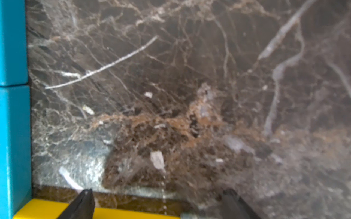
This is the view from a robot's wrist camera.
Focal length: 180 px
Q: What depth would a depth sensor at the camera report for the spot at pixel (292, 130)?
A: 9.5 centimeters.
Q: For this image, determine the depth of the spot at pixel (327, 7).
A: 8.3 centimeters.
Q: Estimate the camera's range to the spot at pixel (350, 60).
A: 8.8 centimeters.
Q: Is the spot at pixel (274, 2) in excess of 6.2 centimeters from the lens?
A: Yes.
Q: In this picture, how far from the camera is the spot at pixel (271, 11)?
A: 8.3 centimeters.
